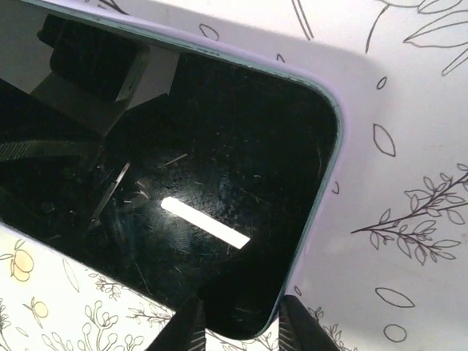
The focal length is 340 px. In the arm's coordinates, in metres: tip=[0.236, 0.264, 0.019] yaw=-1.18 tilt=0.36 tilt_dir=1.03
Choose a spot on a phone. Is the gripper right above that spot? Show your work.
Phone: at (154, 163)
Where the gripper would land: (254, 299)
Error right in the picture ≈ -0.030 m
Error up in the picture ≈ 0.042 m
Picture right, in the arm's axes = (cos(yaw), sin(yaw)) = (cos(-1.18), sin(-1.18)) = (0.381, -0.925)
Picture up, in the arm's axes = (-sin(yaw), cos(yaw)) = (0.925, 0.381)
Move = error right * picture right + error up * picture up = -0.030 * (0.381, -0.925) + 0.042 * (0.925, 0.381) = (0.027, 0.044) m
Goal = tip + move = (0.236, 0.264) + (0.027, 0.044) = (0.263, 0.308) m
Length of the move = sqrt(0.027^2 + 0.044^2) = 0.052 m
Lined up (within 0.02 m)? 0.052 >= 0.02, so no
